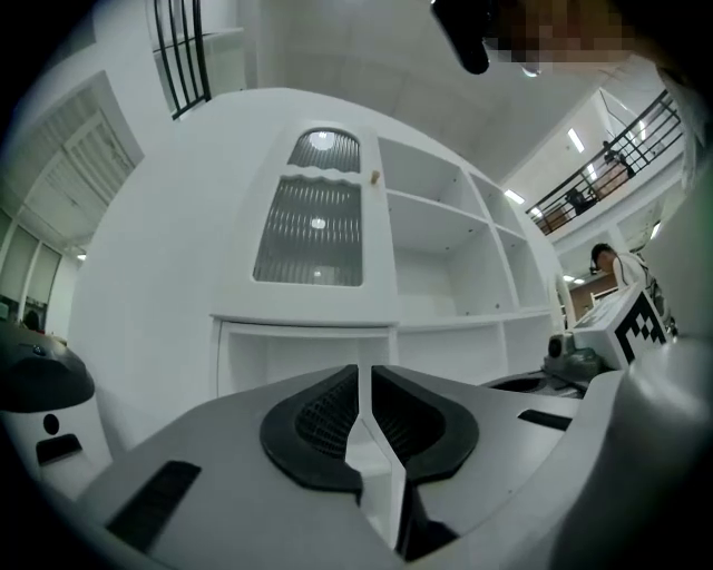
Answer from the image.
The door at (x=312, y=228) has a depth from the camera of thirty centimetres.
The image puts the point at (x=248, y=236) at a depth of twenty-six centimetres.
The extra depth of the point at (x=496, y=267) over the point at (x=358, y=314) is eighteen centimetres.
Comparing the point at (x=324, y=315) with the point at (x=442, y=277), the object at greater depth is the point at (x=442, y=277).
